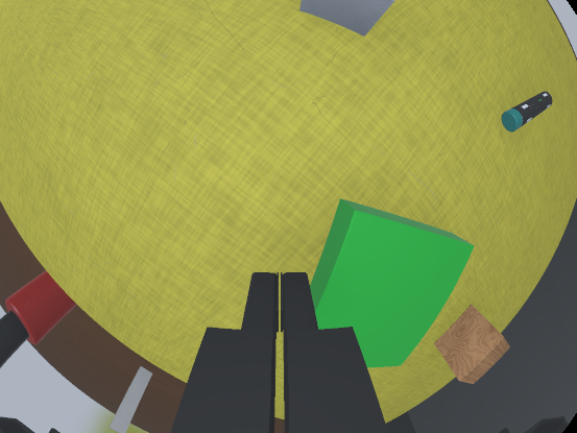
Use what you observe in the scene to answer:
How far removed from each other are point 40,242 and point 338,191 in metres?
0.27

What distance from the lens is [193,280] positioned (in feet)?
0.43

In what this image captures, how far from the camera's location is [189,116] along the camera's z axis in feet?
0.34

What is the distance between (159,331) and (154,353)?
0.123 ft

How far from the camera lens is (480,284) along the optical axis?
0.15 meters

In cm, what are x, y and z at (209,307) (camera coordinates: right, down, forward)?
(-5.3, 6.2, 13.8)

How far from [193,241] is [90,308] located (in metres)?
0.15

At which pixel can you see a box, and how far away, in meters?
(385, 280), 0.108 meters

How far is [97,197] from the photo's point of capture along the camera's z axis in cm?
11.2

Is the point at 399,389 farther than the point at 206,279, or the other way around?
the point at 399,389

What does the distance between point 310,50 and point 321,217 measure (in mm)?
93

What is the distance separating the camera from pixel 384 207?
12.4 centimetres

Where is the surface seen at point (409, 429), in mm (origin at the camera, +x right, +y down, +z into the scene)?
(1280, 2168, 1309)

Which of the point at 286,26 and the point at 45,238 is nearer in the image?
the point at 286,26

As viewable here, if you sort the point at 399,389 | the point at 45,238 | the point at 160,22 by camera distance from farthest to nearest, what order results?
the point at 399,389, the point at 45,238, the point at 160,22

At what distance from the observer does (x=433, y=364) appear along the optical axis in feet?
0.60

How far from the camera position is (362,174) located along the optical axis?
4.63 inches

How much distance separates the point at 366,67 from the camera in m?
0.10
